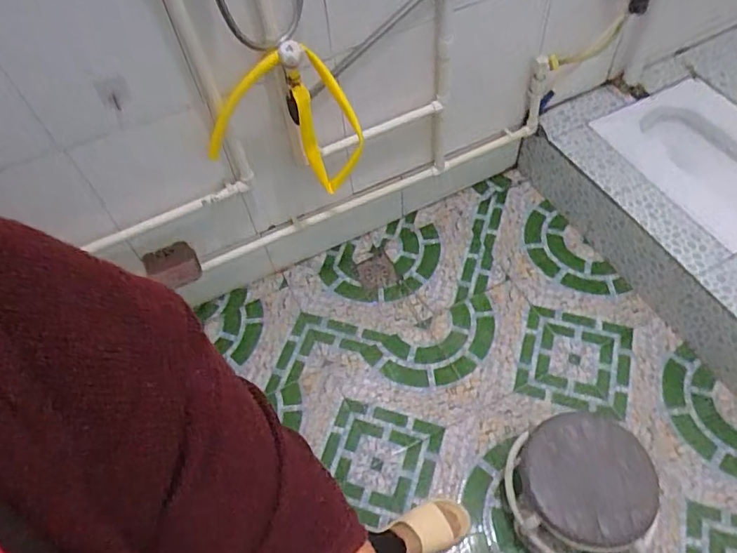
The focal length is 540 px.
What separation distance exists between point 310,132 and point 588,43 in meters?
0.78

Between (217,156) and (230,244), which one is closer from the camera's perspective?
(217,156)

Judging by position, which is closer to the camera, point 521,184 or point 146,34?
point 146,34

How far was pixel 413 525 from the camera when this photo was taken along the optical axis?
1.21 m

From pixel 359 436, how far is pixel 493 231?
73.2 centimetres

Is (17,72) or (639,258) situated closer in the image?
(17,72)

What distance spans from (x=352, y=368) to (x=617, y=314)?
746 millimetres

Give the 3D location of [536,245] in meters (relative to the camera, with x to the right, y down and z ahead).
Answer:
(0.504, -0.092, 1.618)

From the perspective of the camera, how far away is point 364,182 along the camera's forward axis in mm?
1621

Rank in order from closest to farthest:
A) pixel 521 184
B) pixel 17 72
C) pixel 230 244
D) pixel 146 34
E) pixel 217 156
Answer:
pixel 17 72 < pixel 146 34 < pixel 217 156 < pixel 230 244 < pixel 521 184

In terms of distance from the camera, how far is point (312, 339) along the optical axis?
149.1 cm

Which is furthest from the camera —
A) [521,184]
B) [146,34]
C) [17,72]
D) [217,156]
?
[521,184]

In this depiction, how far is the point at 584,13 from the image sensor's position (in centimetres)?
135.3

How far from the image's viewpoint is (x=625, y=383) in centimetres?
138.9

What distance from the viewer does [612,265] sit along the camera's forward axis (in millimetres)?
1557

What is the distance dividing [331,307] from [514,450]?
2.070ft

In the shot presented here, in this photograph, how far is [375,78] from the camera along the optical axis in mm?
1265

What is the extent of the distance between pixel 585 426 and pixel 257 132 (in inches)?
37.33

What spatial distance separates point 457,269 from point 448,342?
233 millimetres

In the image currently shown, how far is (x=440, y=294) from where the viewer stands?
5.129 ft

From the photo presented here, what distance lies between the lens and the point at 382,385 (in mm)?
1436

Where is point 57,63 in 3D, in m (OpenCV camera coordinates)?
(-0.585, -0.402, 1.018)

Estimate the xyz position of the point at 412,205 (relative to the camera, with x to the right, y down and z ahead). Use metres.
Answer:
(0.132, -0.212, 1.621)
